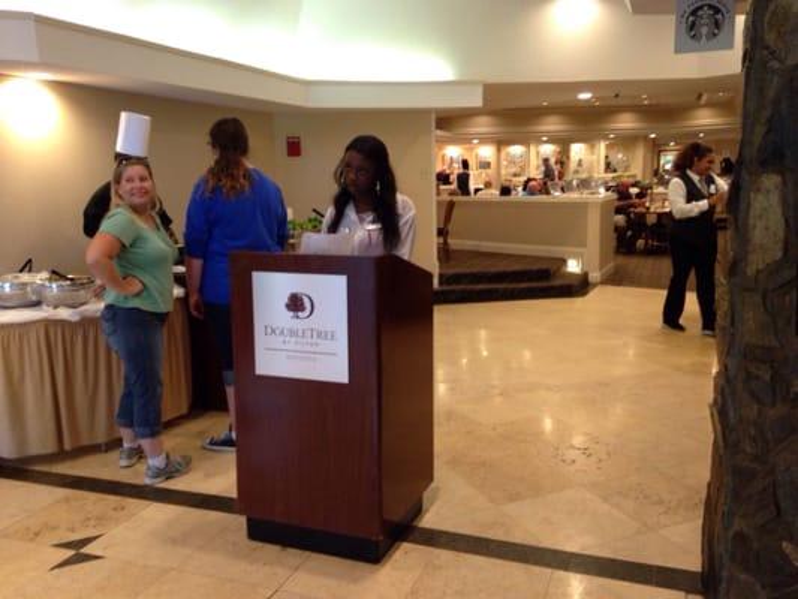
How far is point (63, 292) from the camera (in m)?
3.55
